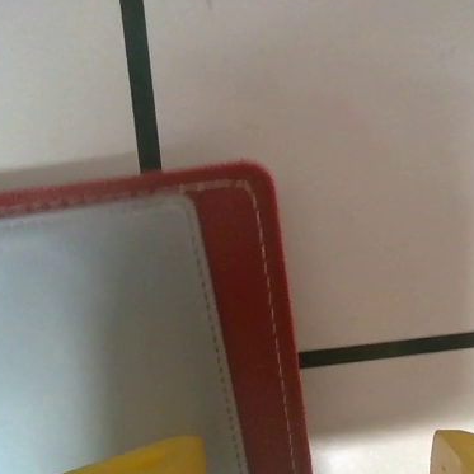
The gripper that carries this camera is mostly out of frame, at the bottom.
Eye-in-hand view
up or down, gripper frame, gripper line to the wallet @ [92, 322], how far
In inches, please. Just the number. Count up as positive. +0.9
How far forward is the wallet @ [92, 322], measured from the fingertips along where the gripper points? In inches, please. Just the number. 0.4
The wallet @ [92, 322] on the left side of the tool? yes
